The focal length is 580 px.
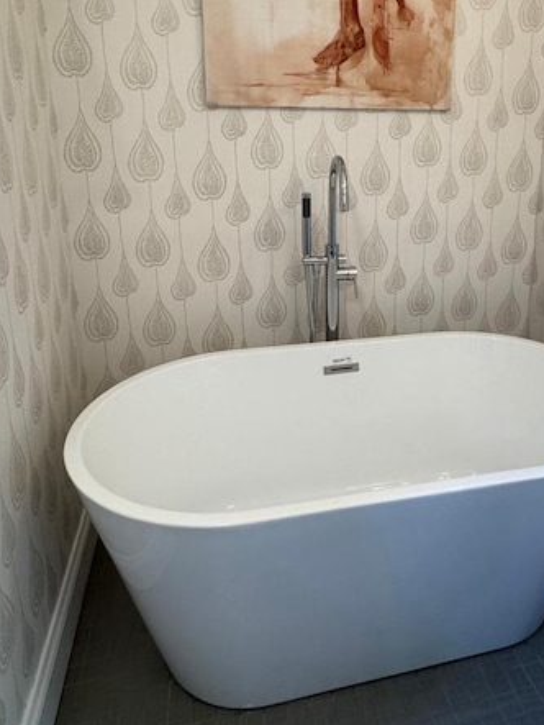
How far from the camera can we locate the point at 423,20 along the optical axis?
5.02 ft

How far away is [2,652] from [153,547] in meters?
0.33

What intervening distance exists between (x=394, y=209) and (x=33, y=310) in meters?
1.08

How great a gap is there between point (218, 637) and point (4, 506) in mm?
490

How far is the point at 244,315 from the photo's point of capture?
1905 mm

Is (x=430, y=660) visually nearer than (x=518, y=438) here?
Yes

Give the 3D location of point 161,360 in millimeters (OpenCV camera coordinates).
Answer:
(-336, -35, 1932)

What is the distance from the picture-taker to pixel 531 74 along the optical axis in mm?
1648

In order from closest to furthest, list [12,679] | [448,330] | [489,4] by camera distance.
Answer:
[12,679], [489,4], [448,330]

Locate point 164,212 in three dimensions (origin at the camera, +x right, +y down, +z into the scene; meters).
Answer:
(-0.31, -0.47, 1.73)

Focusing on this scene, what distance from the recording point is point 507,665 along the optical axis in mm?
1458

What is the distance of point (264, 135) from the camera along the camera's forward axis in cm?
165

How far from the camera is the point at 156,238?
5.78ft

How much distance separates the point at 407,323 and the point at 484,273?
1.08 feet

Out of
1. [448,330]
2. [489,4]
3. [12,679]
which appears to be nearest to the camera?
[12,679]

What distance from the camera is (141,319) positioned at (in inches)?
73.3

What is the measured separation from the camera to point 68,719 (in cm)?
148

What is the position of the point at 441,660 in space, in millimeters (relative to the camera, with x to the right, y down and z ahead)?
(411, 669, 1464)

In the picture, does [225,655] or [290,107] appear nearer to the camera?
[225,655]

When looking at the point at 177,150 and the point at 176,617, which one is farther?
the point at 177,150

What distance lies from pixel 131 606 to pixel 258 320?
846 millimetres

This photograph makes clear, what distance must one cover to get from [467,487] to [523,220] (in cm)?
115

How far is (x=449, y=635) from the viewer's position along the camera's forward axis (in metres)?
1.41
